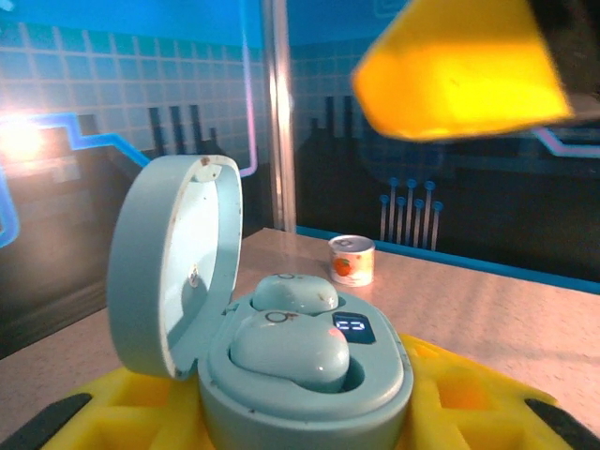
(1) Compared with panning left, does panning the camera right carry less or more chance of the lid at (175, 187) blocking the middle of the view?
Solution: Less.
(2) If this photo were printed on thin paper and held up to a light, would the lid look to the right or left of the seated earbud at (294, 347) when seen from the back?
Solution: Right.
(3) Using screen coordinates where y increases downward, is the dy needed to move a cursor from the lid to the seated earbud at (294, 347) negative or positive?
Solution: Positive.
